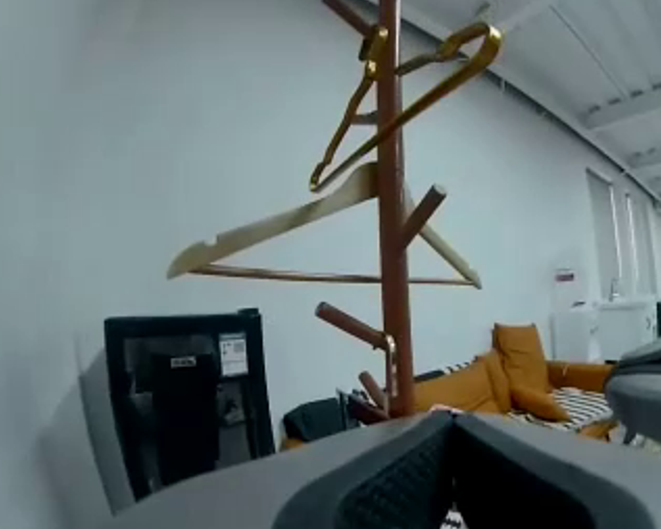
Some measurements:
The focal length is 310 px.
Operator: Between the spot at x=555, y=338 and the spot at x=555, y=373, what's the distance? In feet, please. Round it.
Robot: 2
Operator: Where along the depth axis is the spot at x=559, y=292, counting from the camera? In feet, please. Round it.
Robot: 7
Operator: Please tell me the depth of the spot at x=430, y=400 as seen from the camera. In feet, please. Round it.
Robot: 4
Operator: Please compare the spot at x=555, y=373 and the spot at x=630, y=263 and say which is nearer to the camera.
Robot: spot at x=555, y=373
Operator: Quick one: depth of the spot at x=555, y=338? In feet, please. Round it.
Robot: 7
